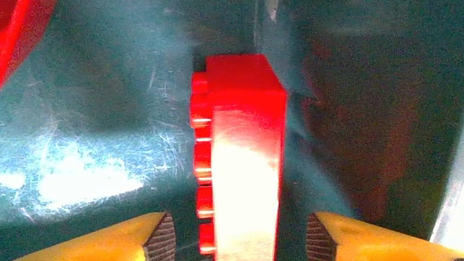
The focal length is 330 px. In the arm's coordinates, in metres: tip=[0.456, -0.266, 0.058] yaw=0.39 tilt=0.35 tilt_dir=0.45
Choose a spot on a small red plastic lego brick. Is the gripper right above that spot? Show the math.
Small red plastic lego brick: at (237, 102)
Spot straight below the gripper: (239, 225)
Gap right in the image ≈ 0.001 m
Gap up in the image ≈ 0.039 m
Image right, in the arm's axes = (cos(yaw), sin(yaw)) = (cos(0.39), sin(0.39)) = (0.925, 0.380)
Image up, in the arm's axes = (-sin(yaw), cos(yaw)) = (-0.380, 0.925)
Move = gap right · image right + gap up · image up = 0.001 · (0.925, 0.380) + 0.039 · (-0.380, 0.925) = (-0.014, 0.036) m
Goal = tip + move = (0.456, -0.266) + (-0.014, 0.036) = (0.442, -0.230) m
Distance to move = √((-0.014)² + 0.036²) = 0.039 m
Lined up (within 0.02 m)? 0.039 ≥ 0.02, so no
